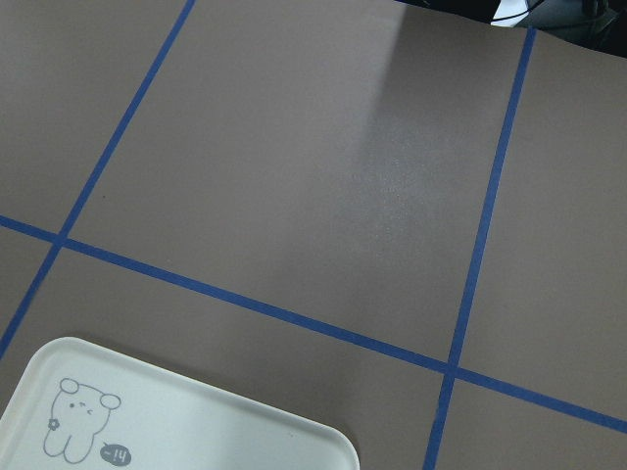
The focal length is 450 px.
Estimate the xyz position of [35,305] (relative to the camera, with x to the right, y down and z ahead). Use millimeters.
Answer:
(-268, 69, 434)

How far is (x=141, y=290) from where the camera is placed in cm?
43.9

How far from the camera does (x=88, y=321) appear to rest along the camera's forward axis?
1.409 feet

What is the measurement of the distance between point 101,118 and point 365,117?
0.293 meters

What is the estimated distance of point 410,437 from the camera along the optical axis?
39.5 cm

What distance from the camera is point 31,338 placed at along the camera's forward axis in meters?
0.424

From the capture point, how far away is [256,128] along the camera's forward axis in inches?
19.48

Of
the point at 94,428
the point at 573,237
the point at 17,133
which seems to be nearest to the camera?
the point at 94,428

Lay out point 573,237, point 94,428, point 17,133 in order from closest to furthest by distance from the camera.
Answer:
point 94,428 → point 573,237 → point 17,133

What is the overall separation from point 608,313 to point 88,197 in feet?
1.732

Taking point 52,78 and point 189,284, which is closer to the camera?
point 189,284

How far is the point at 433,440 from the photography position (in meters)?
0.394

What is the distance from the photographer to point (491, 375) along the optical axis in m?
0.410

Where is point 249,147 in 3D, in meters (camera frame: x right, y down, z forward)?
(-0.069, -0.093, 0.487)

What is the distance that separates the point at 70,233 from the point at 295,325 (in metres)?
0.248

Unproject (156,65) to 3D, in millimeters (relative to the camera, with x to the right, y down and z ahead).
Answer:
(-182, -195, 523)

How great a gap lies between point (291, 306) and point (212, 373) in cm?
9.4

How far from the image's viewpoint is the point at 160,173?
47.9 cm

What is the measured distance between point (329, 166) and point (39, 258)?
307mm

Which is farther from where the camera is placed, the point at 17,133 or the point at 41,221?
the point at 17,133

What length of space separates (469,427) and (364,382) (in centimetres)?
9.8

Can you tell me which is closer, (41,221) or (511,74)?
(41,221)

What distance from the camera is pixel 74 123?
499 millimetres
